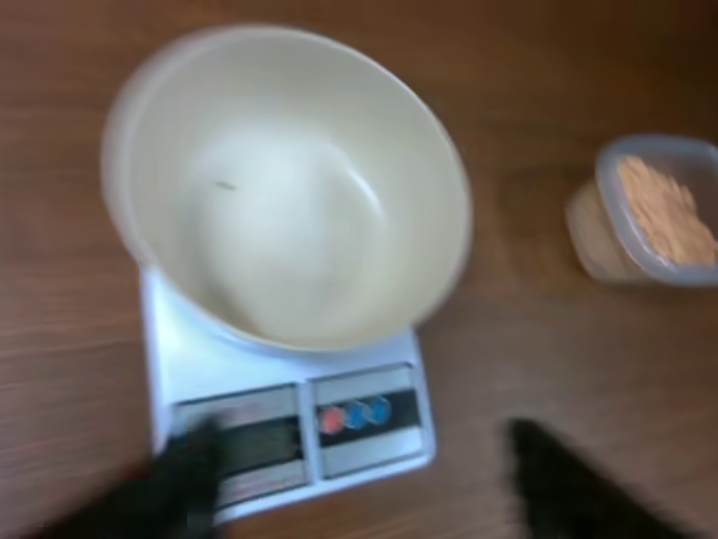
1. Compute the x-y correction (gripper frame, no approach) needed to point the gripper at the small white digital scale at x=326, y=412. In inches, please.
left: 1 in / down: 5 in
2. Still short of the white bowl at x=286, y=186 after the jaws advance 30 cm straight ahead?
nope
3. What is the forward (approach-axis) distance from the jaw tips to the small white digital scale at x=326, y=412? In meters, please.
0.14 m
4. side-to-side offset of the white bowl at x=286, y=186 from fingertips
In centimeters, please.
left: 6 cm
